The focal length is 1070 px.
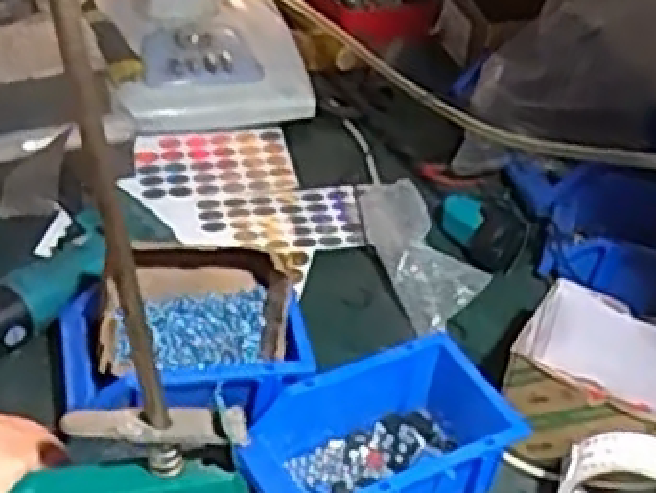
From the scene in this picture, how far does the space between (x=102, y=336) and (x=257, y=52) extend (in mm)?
476

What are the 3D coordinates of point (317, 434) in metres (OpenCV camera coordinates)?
(-0.008, 0.143, 0.813)

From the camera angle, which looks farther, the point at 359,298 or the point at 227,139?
the point at 227,139

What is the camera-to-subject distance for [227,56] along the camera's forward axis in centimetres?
113.3

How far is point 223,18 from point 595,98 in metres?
0.415

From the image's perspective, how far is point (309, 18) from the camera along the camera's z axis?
1216mm

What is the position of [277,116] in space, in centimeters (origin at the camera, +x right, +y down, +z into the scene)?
(-5.4, -13.8, 114.2)

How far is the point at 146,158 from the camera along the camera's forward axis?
106.5cm

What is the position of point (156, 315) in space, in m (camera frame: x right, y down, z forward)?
(-0.133, 0.053, 0.828)

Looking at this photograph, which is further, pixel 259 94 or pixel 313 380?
pixel 259 94

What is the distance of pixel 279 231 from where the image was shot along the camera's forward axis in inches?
40.77

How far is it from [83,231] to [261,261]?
8.11 inches

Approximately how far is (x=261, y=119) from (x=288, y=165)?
6.9 cm

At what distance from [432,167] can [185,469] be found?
781 millimetres

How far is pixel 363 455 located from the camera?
81.8 centimetres

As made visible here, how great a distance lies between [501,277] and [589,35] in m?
0.311

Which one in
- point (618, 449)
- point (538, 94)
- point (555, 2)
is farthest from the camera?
point (555, 2)

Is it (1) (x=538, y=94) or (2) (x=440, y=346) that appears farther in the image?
(1) (x=538, y=94)

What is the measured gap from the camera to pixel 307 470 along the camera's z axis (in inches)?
31.88

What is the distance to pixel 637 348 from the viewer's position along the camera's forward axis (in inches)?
33.78

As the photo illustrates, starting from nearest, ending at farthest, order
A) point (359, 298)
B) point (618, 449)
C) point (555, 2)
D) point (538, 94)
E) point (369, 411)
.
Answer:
point (618, 449), point (369, 411), point (359, 298), point (538, 94), point (555, 2)

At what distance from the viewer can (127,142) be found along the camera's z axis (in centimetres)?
104.7

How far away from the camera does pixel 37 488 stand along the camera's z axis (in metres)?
0.368
